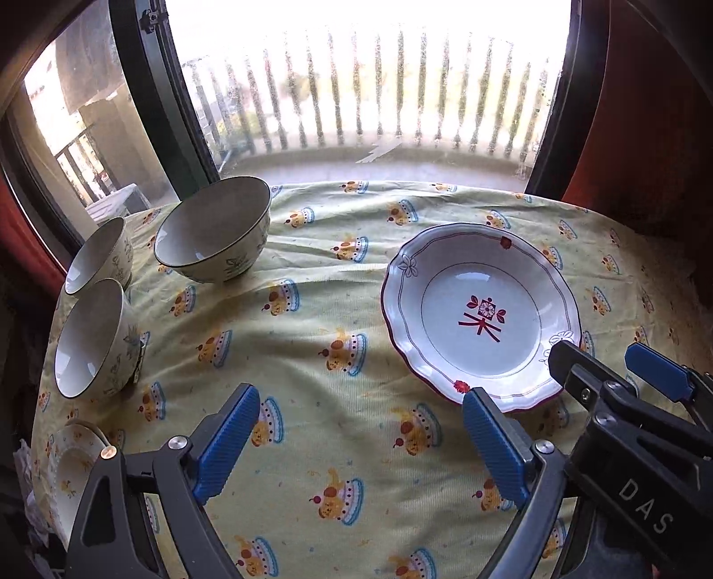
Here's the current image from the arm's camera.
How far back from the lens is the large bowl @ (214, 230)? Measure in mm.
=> 254 millimeters.
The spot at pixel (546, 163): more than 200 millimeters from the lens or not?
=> Yes.
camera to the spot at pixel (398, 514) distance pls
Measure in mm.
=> 151 millimeters.
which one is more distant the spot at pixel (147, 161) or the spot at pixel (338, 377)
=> The spot at pixel (147, 161).
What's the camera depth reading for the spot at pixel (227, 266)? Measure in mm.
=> 209 millimeters.
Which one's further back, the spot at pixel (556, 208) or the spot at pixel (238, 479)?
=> The spot at pixel (556, 208).
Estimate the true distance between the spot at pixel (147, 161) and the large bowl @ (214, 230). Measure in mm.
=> 2351 millimeters.
